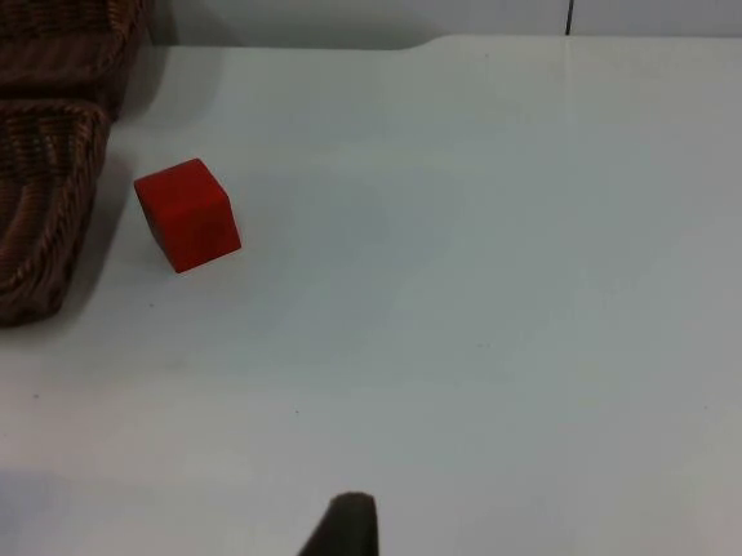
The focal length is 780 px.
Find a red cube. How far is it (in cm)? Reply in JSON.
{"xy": [189, 214], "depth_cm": 51.5}
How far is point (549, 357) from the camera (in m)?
0.492
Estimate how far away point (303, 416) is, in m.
0.469
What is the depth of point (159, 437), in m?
0.462
